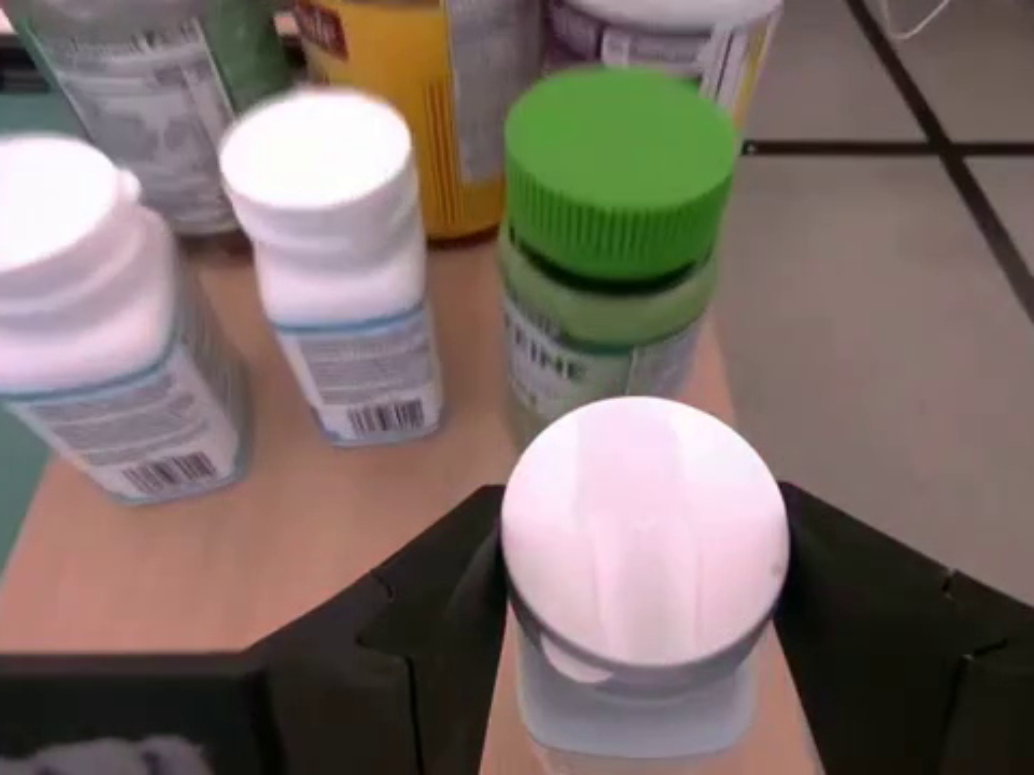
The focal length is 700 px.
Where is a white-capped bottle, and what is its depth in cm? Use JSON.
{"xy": [317, 171], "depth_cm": 14.4}
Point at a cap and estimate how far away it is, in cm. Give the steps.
Location: (619, 141)
Endpoints: (507, 174), (731, 174)
Apparent span = 731 − 507 = 224 px
True span ≈ 4.0 cm
Distance from the camera = focal length × true span ÷ apparent span = 700 × 4.0 ÷ 224 = 12.5 cm
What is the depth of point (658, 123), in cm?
13.1
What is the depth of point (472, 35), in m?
0.177
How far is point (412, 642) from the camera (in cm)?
6.1
